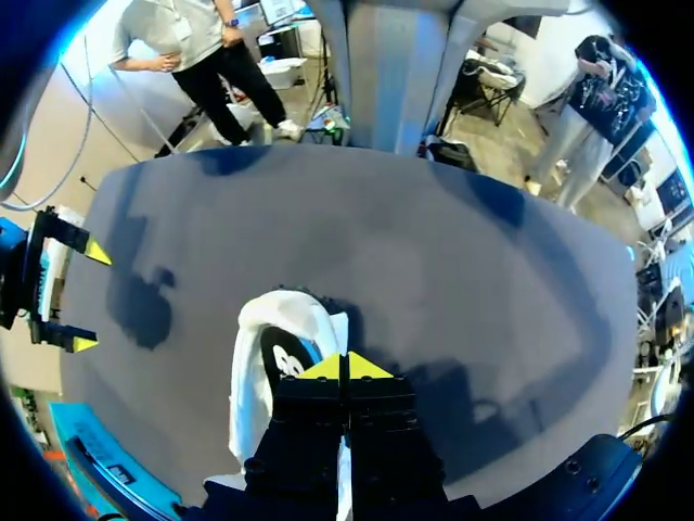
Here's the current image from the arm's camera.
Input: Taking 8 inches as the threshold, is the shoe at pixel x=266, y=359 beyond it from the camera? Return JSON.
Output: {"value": false}
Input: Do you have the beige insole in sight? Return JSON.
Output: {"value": false}
